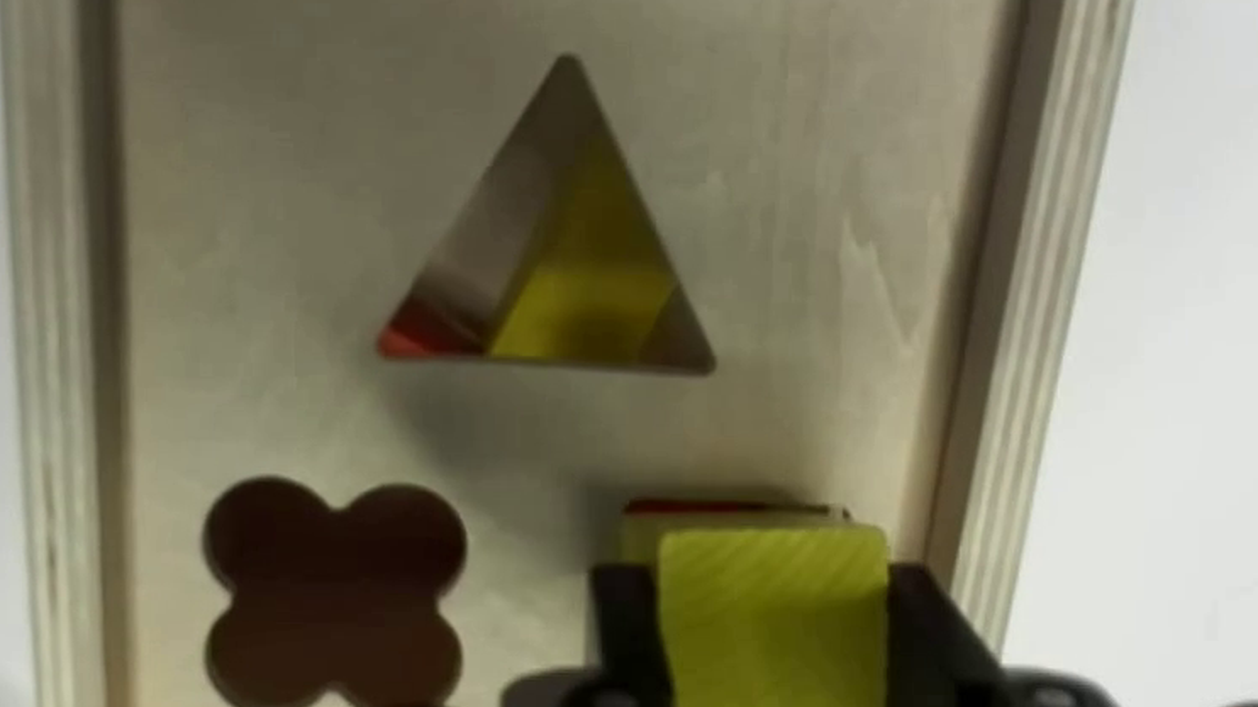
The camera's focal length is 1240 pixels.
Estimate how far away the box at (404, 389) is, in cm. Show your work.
True size ≈ 14.1 cm
Edge pixels: (22, 389), (1052, 389)
Size in pixels = 1052 − 22 = 1030 px
Distance = focal length × true size / size in pixels = 1240 × 14.1 / 1030 = 17.0 cm
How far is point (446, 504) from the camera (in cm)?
18.4
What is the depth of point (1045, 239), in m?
0.169
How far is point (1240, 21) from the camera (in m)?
0.300
